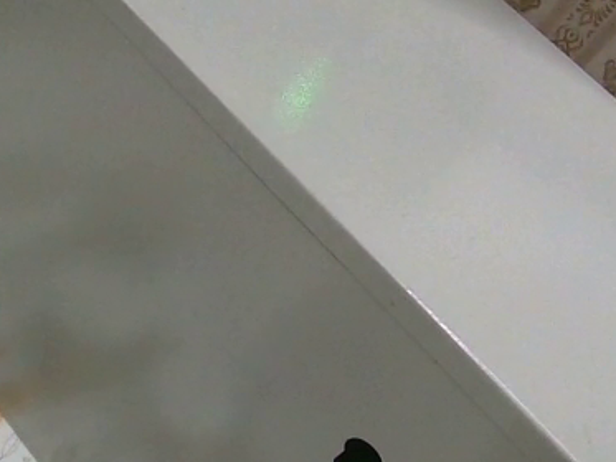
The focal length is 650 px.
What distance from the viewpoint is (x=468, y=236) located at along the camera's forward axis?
19.8 centimetres

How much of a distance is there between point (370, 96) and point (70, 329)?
18.7cm

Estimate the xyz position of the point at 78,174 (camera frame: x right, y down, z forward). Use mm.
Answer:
(-90, -22, 250)

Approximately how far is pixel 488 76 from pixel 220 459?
195mm

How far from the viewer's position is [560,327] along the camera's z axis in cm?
19.0

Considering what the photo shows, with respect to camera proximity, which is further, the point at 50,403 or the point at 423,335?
the point at 50,403

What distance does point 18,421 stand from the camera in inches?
16.32

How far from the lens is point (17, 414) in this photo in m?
0.412

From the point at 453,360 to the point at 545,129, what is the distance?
0.135 metres

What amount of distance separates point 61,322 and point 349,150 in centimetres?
18.7

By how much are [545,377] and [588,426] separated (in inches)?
0.64

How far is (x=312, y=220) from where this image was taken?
0.598 feet

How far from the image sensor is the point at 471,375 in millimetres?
168

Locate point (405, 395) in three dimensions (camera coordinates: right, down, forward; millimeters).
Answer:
(28, 48, 184)

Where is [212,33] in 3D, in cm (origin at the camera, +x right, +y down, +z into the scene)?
(-3.1, -6.2, 20.7)

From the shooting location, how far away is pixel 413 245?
184mm

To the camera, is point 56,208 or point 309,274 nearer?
point 309,274

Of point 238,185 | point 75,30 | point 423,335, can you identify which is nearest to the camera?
point 423,335

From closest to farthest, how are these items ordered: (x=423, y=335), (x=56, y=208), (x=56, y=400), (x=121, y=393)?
(x=423, y=335) < (x=56, y=208) < (x=121, y=393) < (x=56, y=400)

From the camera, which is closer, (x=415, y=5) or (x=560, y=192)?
(x=560, y=192)

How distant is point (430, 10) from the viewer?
0.289 m

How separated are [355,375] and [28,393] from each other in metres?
0.269

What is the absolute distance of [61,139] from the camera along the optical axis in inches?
9.77
